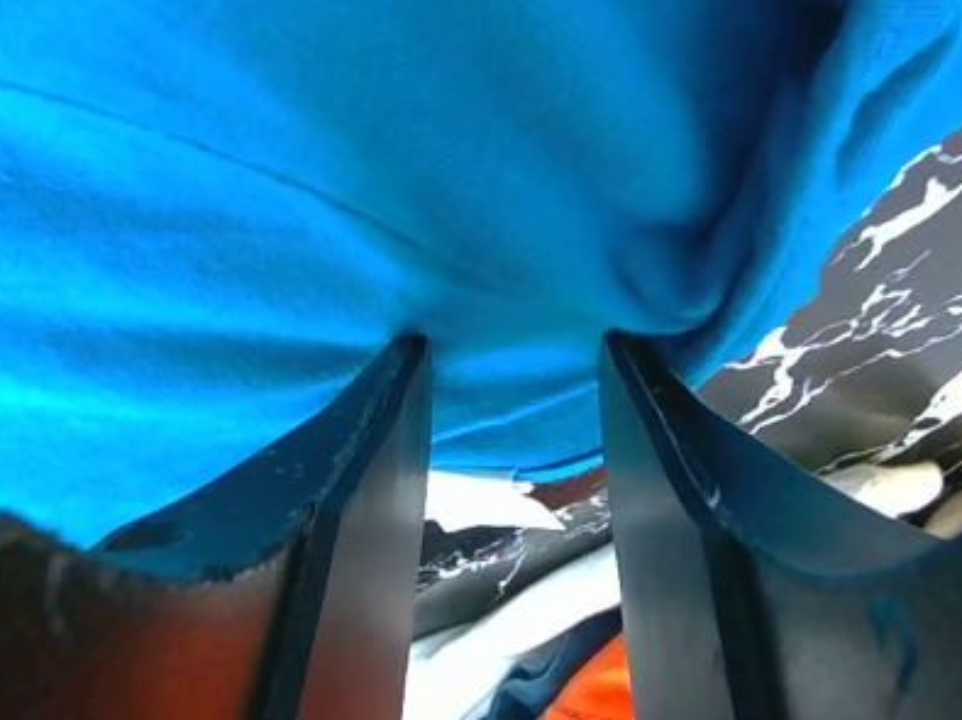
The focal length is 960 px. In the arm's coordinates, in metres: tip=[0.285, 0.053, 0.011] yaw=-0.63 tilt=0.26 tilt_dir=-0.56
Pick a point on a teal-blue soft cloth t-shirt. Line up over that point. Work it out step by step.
Teal-blue soft cloth t-shirt: at (235, 8)
Where the gripper would land: (508, 344)
Error right in the picture ≈ -0.028 m
Error up in the picture ≈ 0.065 m
Picture right, in the arm's axes = (cos(yaw), sin(yaw)) = (cos(-0.63), sin(-0.63)) = (0.808, -0.589)
Picture up, in the arm's axes = (-sin(yaw), cos(yaw)) = (0.589, 0.808)
Move = error right · picture right + error up · picture up = -0.028 · (0.808, -0.589) + 0.065 · (0.589, 0.808) = (0.016, 0.069) m
Target = tip + move = (0.285, 0.053) + (0.016, 0.069) = (0.301, 0.122) m
Length of the move = √(0.016² + 0.069²) = 0.071 m
Lined up to begin with (within 0.02 m)? 0.071 ≥ 0.02, so no
